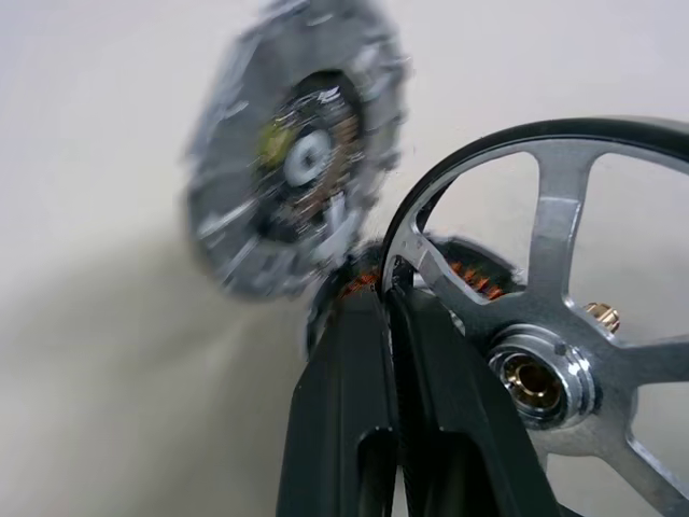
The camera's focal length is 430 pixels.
Q: Need depth of the spoked rotor at x=549, y=324 from the camera. Measure in inches.
A: 3.0
Q: From this vantage point, how far off is the spot at x=556, y=245? Measure in inches.
A: 2.9
Q: Estimate the camera's range to the spot at x=656, y=346. Measure in inches.
A: 2.6
Q: which of the spot at x=391, y=111 and the spot at x=628, y=461 does the camera see from farther away
A: spot at x=391, y=111
Q: How far do you reckon the spoked rotor at x=549, y=324 is from the spot at x=656, y=346? Measure in inches.
A: 0.6
Q: how far away is the spot at x=584, y=312 from the spot at x=628, y=461
Measure in inches.
A: 1.1
Q: How far is the spot at x=584, y=312 from where the picture was taken? Measure in inches.
A: 2.9
